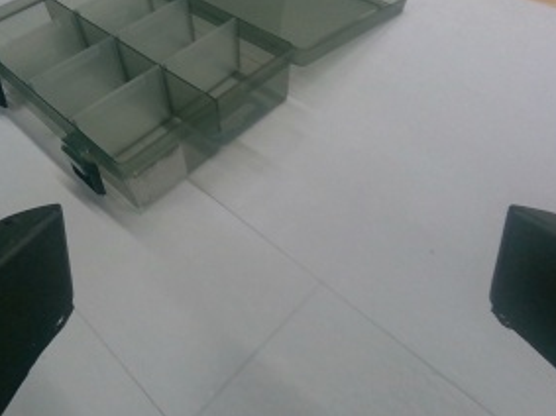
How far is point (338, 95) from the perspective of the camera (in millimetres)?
292

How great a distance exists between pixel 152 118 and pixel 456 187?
0.18 metres

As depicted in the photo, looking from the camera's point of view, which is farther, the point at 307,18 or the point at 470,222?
the point at 307,18

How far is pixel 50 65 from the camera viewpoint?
0.947 feet

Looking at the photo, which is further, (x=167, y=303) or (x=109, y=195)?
(x=109, y=195)

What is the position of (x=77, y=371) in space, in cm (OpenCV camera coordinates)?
(-9.1, 7.5, 18.7)

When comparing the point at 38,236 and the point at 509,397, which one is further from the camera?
the point at 509,397

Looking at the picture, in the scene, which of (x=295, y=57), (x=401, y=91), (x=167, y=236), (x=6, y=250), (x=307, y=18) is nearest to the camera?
(x=6, y=250)

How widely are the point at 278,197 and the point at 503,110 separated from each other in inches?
6.24

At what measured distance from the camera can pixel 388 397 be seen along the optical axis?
185 millimetres

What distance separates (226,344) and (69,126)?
0.14m

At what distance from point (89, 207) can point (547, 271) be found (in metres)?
0.22

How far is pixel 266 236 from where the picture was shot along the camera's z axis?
22.8 cm

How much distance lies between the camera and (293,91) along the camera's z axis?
0.964ft

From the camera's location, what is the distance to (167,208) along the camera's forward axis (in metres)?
0.24

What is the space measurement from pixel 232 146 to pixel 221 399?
14.6cm

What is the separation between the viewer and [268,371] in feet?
0.62

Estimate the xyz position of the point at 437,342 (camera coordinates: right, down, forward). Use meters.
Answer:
(0.070, 0.060, 0.199)

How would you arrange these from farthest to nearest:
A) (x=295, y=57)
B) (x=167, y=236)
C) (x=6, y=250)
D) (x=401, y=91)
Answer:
(x=401, y=91) → (x=295, y=57) → (x=167, y=236) → (x=6, y=250)

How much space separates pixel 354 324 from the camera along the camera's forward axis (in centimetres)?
20.3

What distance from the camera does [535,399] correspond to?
186 millimetres

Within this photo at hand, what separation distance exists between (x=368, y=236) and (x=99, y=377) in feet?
0.48

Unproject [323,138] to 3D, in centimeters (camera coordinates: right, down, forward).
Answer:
(2.7, -4.4, 26.9)
